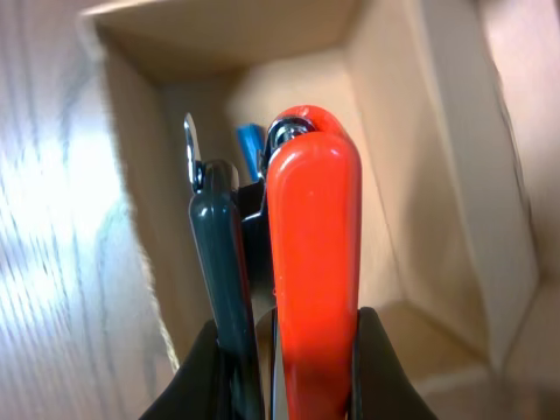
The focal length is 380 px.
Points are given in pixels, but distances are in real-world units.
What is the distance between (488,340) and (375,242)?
99 millimetres

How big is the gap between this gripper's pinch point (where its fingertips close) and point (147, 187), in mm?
122

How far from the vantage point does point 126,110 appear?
0.591 ft

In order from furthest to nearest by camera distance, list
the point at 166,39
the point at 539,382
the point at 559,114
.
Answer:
1. the point at 539,382
2. the point at 559,114
3. the point at 166,39

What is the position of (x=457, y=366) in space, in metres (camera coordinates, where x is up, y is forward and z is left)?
(-0.074, 0.177, -0.084)

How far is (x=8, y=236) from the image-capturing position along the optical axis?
0.25 m

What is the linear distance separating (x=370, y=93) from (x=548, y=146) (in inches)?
5.05

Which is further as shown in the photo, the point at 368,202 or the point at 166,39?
the point at 368,202

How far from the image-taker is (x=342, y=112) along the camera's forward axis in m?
0.26

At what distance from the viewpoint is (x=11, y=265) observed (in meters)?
0.26

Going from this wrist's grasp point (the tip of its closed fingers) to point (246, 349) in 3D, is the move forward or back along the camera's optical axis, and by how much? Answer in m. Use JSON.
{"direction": "back", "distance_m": 0.022}

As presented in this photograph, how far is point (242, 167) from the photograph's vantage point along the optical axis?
25.6 cm

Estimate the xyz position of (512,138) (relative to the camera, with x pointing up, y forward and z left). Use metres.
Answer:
(0.050, 0.262, -0.164)

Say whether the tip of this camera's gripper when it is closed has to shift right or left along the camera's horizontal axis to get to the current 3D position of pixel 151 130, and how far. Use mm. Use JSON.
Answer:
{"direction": "left", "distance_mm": 73}

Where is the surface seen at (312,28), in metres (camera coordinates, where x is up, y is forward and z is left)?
(0.102, 0.211, -0.018)

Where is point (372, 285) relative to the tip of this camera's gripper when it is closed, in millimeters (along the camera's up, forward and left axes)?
(-17, 165, -63)

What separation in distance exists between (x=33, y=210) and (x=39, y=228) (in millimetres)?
12

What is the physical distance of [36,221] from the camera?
0.835 ft

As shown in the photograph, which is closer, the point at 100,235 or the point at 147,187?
the point at 147,187

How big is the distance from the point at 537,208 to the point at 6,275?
0.37 m

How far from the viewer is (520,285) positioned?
0.27 meters

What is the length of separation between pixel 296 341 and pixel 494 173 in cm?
25.2

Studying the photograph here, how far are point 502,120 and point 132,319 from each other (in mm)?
294

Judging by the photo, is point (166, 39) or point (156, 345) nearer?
point (166, 39)

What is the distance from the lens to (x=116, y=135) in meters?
0.16

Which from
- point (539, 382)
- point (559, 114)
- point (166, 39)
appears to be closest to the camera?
point (166, 39)

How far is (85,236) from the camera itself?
0.26m
